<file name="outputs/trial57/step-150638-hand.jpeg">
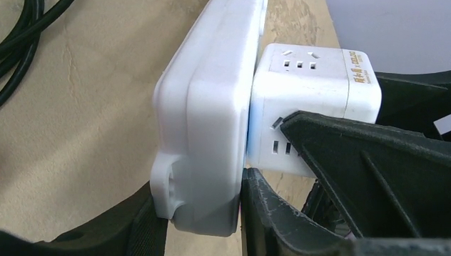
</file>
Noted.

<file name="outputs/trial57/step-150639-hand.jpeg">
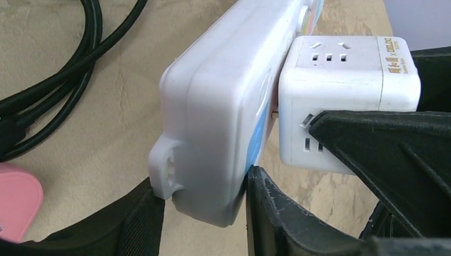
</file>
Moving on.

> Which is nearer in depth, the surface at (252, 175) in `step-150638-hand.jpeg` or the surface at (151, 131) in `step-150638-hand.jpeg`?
The surface at (252, 175) in `step-150638-hand.jpeg`
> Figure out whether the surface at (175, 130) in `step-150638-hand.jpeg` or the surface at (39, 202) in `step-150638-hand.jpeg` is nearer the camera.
The surface at (175, 130) in `step-150638-hand.jpeg`
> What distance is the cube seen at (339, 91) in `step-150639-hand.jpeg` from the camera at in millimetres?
~127 mm
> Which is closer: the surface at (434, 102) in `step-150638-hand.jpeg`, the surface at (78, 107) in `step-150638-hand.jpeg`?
The surface at (434, 102) in `step-150638-hand.jpeg`
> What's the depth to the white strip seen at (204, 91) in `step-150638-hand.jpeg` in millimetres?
~95 mm
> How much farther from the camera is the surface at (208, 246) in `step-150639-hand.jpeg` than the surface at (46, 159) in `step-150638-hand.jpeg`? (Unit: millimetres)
60 mm
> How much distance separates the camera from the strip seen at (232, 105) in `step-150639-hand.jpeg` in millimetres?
~93 mm
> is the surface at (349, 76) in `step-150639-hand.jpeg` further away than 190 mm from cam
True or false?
False
